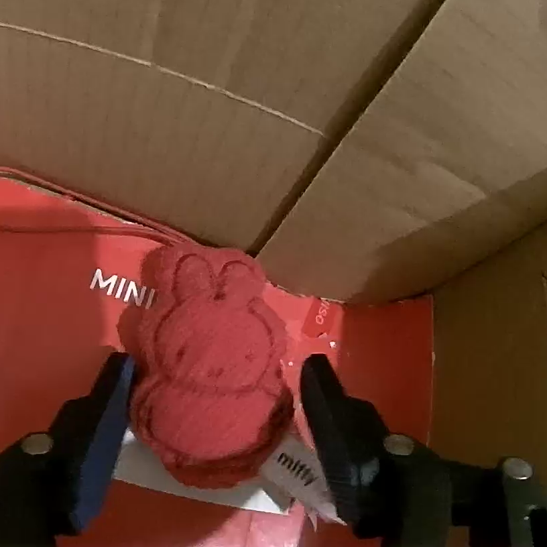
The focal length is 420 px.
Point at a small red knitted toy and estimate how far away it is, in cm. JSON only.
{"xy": [212, 401], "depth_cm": 9.0}
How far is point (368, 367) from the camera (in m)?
0.13
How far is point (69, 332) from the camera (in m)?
0.11
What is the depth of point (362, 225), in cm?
10.7
